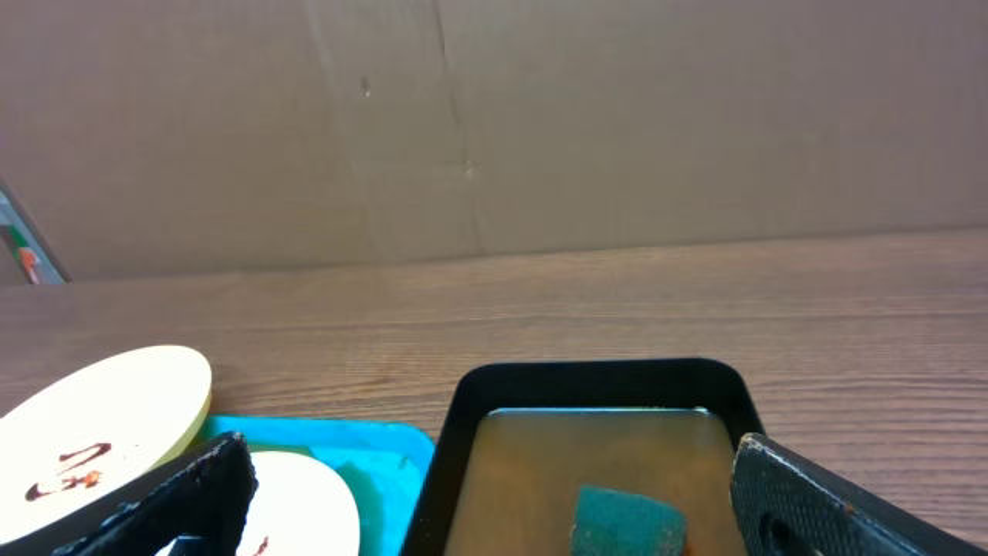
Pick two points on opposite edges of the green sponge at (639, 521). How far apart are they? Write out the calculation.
Real span ≈ 5.3 cm
Endpoints: (576, 521), (686, 521)
Span in pixels = 686 - 576 = 110 px
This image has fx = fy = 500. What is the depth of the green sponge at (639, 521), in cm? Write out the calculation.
Depth = focal length × real span / span in pixels = 500 × 5.3 / 110 = 24.1 cm
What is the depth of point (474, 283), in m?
0.593
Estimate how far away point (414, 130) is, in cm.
59.6
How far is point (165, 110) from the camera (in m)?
0.652
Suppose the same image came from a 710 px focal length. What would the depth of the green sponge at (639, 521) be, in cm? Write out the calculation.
Depth = focal length × real span / span in pixels = 710 × 5.3 / 110 = 34.2 cm
